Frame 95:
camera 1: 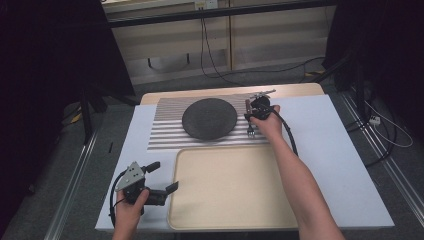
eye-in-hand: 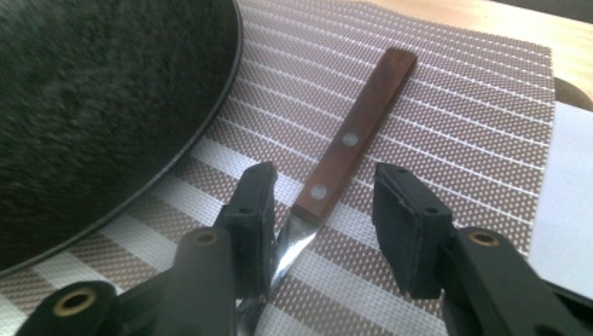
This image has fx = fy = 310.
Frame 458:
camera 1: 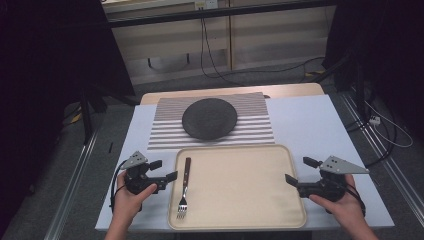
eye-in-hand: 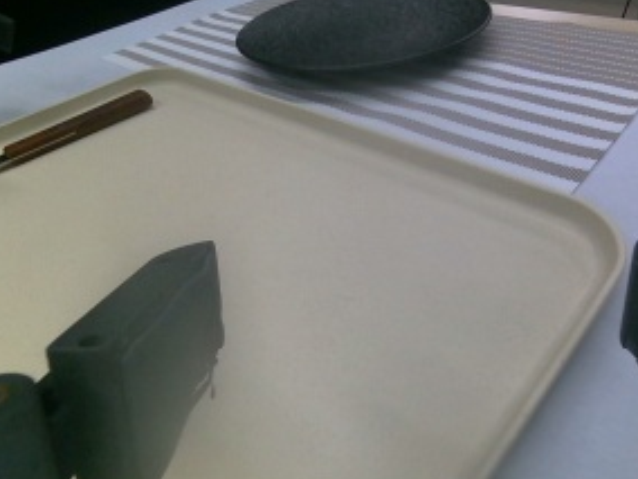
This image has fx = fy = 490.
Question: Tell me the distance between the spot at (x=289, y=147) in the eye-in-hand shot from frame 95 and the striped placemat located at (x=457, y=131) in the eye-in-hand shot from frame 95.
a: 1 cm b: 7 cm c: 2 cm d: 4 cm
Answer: b

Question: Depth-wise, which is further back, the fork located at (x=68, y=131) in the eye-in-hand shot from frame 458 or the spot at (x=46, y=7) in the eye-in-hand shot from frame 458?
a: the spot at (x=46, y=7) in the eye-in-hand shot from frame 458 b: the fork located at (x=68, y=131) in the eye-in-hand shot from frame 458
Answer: a

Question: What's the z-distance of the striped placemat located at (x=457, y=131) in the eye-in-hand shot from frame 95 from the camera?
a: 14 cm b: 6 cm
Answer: a

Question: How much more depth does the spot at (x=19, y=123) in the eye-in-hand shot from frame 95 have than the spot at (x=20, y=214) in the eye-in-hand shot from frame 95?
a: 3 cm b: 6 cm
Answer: a

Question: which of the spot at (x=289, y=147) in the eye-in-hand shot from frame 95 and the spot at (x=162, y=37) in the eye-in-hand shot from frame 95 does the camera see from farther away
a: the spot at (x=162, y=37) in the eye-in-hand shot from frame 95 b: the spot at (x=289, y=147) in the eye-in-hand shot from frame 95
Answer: a

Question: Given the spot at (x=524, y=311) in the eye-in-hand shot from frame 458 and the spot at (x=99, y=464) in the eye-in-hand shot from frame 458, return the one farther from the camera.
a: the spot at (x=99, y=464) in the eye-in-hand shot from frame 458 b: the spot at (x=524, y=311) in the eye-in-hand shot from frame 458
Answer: b

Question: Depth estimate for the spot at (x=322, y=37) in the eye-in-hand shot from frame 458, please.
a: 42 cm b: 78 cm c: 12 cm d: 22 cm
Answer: a

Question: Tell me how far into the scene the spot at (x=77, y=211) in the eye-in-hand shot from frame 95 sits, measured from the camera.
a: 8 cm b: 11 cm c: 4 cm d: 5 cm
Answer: b

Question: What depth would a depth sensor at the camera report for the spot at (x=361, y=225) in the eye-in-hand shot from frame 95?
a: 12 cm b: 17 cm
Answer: a

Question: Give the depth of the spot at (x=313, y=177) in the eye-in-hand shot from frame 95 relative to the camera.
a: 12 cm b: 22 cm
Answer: a

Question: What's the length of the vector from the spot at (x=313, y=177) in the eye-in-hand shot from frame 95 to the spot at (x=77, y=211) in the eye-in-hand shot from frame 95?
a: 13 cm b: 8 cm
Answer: b

